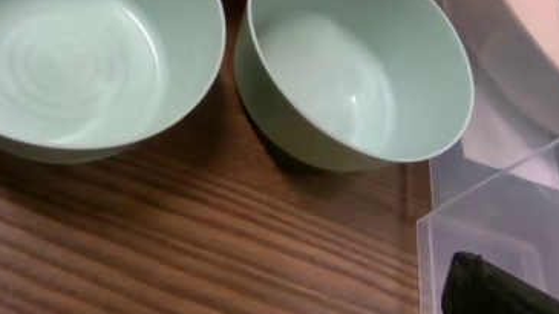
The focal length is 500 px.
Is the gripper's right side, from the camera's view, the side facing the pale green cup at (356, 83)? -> Yes.
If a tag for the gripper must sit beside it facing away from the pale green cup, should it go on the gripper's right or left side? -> Left.
